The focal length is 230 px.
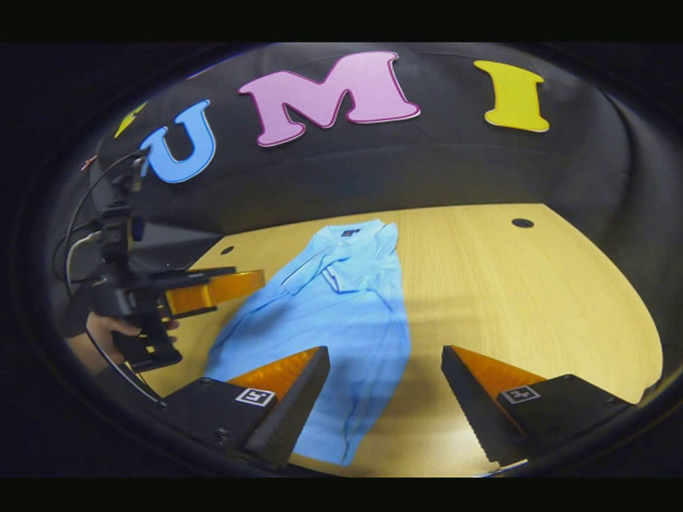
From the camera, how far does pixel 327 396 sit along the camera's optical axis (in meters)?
0.231

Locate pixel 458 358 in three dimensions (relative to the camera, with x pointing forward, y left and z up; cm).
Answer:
(10.8, -6.7, -6.9)

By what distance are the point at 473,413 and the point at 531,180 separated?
667mm

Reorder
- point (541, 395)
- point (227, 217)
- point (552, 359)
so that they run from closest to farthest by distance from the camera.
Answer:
point (541, 395) → point (552, 359) → point (227, 217)

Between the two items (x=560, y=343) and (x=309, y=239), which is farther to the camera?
(x=309, y=239)

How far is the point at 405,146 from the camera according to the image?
45.7cm

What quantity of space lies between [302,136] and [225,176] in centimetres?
27.6

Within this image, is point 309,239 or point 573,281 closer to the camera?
point 573,281

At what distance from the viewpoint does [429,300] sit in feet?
1.072

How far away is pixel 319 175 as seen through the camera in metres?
0.556

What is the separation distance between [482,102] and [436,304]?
0.500m

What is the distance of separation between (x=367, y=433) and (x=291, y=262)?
1.380ft

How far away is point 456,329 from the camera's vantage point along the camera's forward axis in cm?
26.6

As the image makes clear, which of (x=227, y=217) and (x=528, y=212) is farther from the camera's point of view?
(x=227, y=217)

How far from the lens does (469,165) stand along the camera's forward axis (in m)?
0.457

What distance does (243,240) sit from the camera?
2.404 ft

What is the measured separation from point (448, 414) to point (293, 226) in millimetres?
672

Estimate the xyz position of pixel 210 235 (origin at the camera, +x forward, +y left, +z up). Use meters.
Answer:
(0.806, 0.531, 0.093)

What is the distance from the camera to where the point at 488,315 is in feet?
0.871

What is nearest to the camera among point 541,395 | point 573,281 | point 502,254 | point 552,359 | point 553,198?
point 541,395

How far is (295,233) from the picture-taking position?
2.162ft

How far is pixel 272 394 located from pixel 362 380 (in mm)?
202

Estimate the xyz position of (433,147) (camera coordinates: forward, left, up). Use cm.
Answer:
(44.3, -20.2, 29.2)
